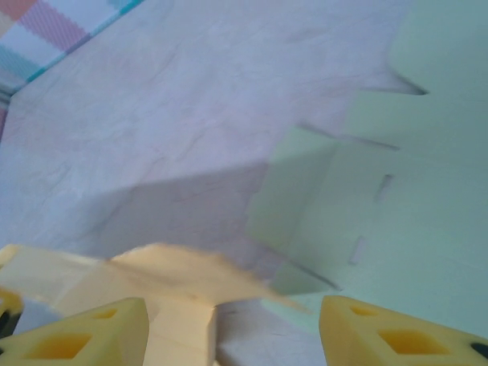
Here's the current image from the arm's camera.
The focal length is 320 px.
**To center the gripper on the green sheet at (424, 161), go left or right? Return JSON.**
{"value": "right"}

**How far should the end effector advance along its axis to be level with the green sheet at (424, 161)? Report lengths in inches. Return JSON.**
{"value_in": 4.8}

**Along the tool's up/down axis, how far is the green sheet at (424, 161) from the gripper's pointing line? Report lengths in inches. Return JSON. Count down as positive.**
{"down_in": -0.1}

